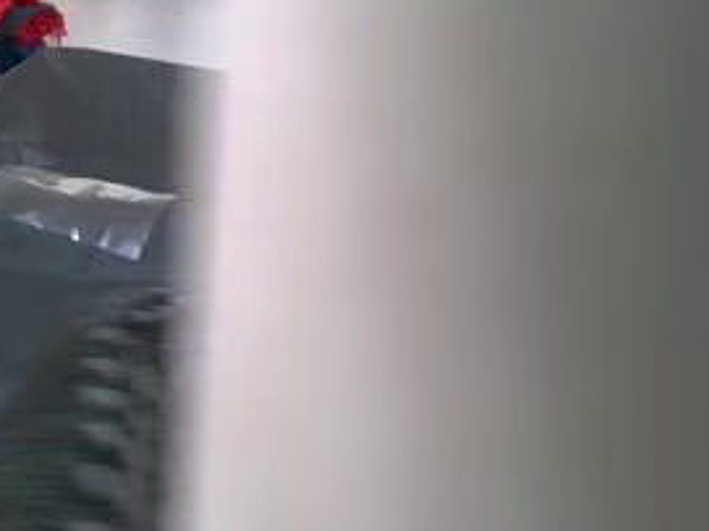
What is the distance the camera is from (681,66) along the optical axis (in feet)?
0.18

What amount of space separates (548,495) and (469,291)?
0.01 metres

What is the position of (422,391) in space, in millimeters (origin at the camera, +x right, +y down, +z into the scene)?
(4, 7, 62)

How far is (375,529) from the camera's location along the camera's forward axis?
66mm

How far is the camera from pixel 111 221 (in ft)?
1.59

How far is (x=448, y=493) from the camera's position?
64 mm

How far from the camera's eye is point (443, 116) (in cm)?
5.6

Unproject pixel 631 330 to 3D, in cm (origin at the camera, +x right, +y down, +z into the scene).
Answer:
(1.5, 0.4, 5.9)

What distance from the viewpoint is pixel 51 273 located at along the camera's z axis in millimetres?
438

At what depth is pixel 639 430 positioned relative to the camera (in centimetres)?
6.2

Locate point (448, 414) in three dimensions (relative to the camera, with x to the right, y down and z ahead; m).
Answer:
(0.005, 0.009, 0.062)

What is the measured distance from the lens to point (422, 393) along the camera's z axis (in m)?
0.06

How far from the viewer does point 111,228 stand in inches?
18.83

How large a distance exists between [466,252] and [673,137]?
0.48 inches
